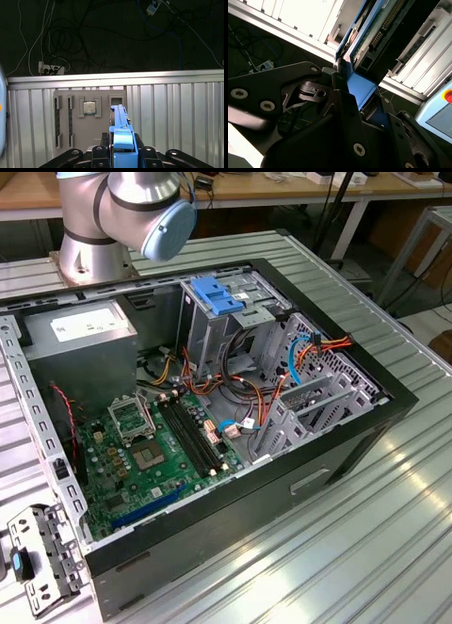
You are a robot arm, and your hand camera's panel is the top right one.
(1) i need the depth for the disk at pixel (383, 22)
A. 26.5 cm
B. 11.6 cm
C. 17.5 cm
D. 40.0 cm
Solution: B.
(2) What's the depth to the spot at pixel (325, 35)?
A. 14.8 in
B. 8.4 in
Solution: A.
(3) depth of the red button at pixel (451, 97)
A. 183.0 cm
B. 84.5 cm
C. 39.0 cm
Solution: C.
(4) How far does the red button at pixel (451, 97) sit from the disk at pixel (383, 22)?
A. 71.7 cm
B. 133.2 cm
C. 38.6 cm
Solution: C.
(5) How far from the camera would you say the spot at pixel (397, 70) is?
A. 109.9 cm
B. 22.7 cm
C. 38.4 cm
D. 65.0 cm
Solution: C.
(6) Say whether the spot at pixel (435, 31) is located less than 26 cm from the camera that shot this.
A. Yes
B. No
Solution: B.
